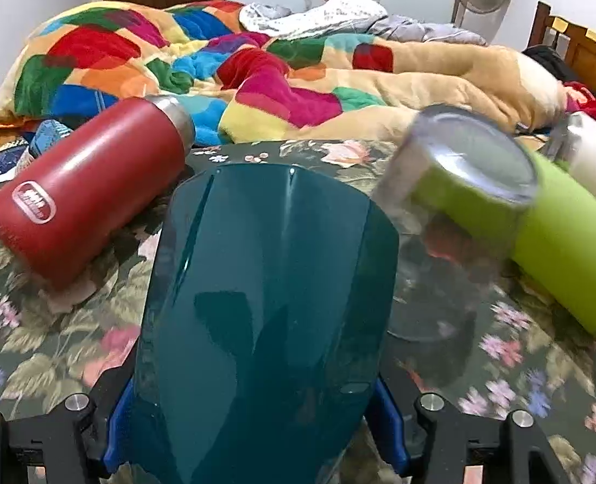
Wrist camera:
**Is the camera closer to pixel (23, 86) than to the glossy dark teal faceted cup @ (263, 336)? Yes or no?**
No.

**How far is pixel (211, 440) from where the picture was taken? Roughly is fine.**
About 2 inches.

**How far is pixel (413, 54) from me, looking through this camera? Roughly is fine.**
About 22 inches.

